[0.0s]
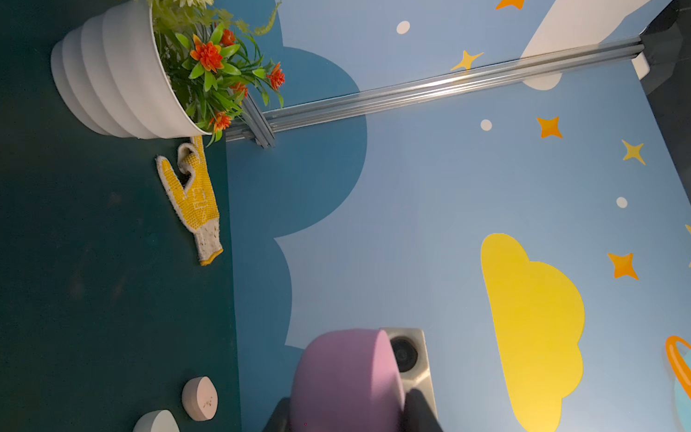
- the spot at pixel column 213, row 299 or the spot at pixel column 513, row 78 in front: spot at pixel column 213, row 299
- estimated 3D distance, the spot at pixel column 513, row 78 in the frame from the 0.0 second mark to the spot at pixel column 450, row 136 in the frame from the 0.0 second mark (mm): 184
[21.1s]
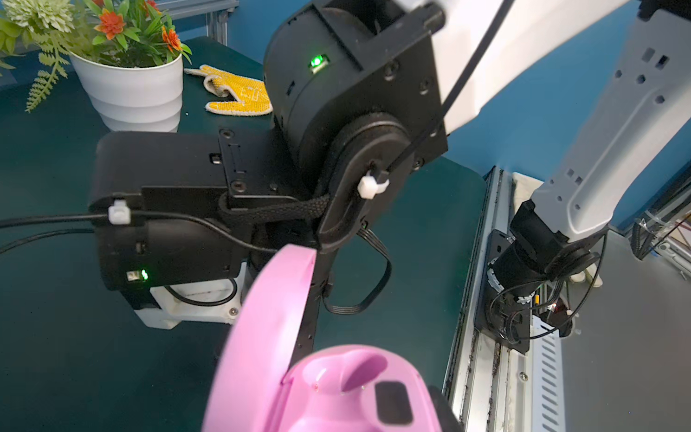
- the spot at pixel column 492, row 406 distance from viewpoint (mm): 344
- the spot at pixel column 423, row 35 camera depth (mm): 113
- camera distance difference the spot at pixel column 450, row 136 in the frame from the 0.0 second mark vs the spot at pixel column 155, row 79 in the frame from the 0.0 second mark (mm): 409
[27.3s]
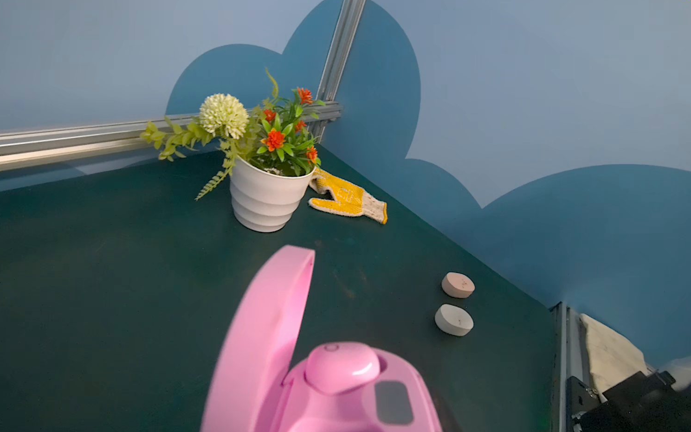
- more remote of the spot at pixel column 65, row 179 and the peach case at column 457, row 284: peach case at column 457, row 284
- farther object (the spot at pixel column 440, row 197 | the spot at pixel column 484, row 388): spot at pixel column 440, row 197
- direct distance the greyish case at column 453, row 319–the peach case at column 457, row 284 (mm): 88
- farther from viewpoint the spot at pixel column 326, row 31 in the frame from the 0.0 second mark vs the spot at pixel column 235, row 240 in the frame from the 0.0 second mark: spot at pixel column 235, row 240 in the frame from the 0.0 second mark
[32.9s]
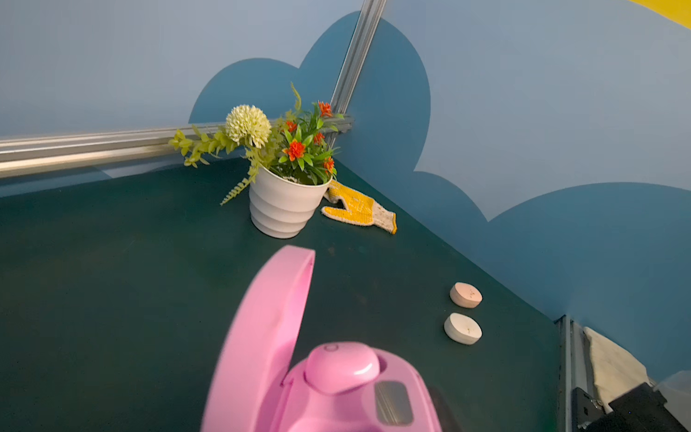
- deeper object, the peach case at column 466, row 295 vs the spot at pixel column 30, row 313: peach case at column 466, row 295
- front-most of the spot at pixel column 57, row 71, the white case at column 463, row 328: spot at pixel column 57, row 71
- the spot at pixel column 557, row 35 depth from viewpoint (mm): 586
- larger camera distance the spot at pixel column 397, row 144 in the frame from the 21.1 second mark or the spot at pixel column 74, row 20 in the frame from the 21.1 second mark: spot at pixel column 74, row 20 in the frame from the 21.1 second mark
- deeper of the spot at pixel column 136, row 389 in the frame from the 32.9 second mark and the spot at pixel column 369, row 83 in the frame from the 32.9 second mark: spot at pixel column 369, row 83 in the frame from the 32.9 second mark
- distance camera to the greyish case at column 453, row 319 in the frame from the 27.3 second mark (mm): 488
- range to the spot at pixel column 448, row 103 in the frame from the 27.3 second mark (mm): 688
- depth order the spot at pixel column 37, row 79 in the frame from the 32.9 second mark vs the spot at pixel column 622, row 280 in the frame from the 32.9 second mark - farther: spot at pixel column 622, row 280 in the frame from the 32.9 second mark
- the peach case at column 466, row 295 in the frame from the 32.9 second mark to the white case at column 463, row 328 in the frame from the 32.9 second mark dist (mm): 86
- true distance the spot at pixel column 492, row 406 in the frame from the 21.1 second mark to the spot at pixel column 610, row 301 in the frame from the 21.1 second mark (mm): 316
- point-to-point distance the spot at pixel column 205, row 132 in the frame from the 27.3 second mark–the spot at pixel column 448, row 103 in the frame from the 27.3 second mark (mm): 503
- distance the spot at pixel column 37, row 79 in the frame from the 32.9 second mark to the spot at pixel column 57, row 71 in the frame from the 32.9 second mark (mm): 22
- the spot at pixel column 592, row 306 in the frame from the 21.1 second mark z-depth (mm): 481
